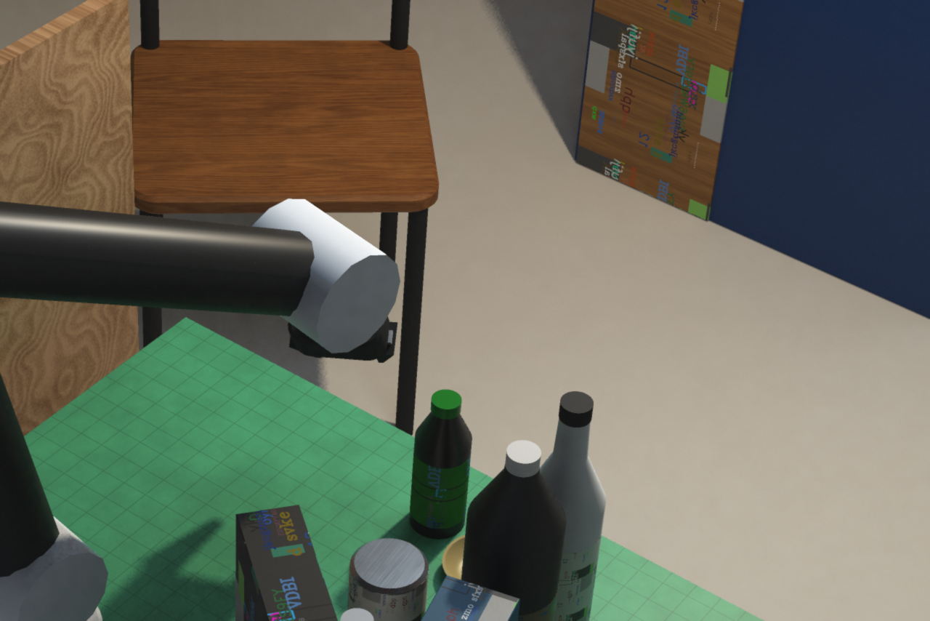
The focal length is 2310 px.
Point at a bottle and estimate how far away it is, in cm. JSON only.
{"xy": [441, 469], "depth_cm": 228.0}
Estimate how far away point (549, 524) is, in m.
2.01
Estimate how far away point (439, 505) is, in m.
2.31
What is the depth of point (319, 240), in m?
2.06
